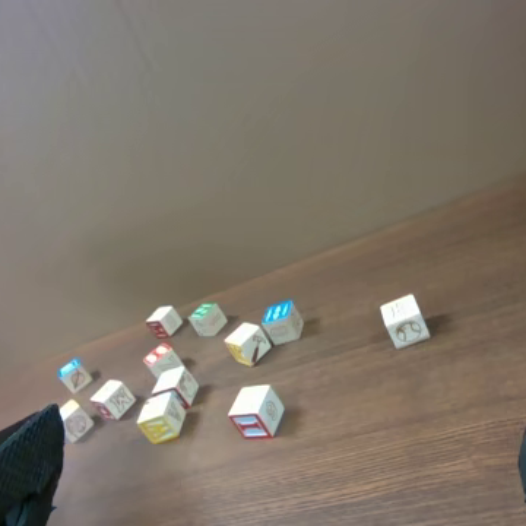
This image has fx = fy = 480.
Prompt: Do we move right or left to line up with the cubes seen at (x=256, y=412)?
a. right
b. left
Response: b. left

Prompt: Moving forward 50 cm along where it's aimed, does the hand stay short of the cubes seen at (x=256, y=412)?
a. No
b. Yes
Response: a. No

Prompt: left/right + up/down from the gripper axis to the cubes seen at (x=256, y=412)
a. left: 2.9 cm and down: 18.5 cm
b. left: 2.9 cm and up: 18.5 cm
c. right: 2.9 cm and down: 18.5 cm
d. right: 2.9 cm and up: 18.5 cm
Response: a. left: 2.9 cm and down: 18.5 cm

